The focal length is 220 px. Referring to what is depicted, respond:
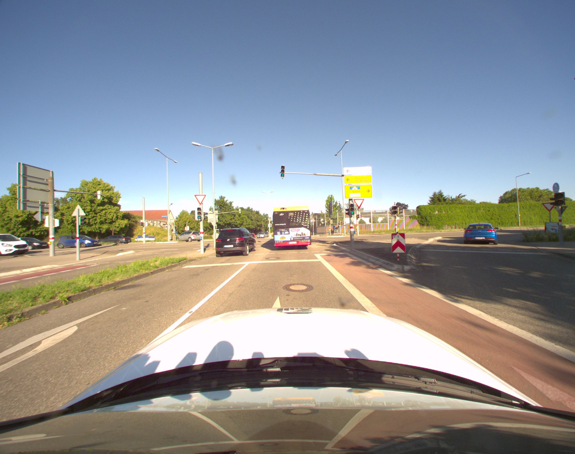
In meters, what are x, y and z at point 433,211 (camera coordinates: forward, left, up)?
(50.07, -33.13, 3.35)

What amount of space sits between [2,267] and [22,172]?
7.98 meters

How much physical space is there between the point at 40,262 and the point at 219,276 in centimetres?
1530

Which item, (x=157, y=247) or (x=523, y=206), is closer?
(x=157, y=247)

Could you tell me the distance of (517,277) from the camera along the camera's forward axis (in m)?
6.07

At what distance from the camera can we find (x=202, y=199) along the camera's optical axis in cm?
1483

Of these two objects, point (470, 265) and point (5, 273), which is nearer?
point (470, 265)

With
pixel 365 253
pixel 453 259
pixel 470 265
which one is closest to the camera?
pixel 470 265

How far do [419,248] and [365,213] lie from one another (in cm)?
3766

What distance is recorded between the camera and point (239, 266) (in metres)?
8.91

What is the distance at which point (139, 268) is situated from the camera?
26.5ft

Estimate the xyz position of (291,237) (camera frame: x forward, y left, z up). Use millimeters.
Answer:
(14162, -13, -781)

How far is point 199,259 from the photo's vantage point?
11.8m

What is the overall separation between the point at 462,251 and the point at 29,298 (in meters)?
16.2

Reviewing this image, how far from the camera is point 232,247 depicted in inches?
461

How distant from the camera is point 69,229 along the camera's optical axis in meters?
42.4

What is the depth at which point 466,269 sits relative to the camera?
7.37 meters

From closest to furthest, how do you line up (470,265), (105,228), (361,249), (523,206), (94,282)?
(94,282) → (470,265) → (361,249) → (105,228) → (523,206)

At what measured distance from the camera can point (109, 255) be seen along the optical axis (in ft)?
54.3

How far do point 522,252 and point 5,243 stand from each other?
121 feet

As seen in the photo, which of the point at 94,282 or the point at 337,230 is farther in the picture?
the point at 337,230

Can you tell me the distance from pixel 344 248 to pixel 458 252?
642cm

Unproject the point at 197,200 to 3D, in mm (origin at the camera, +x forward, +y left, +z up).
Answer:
(14866, 6531, 1692)
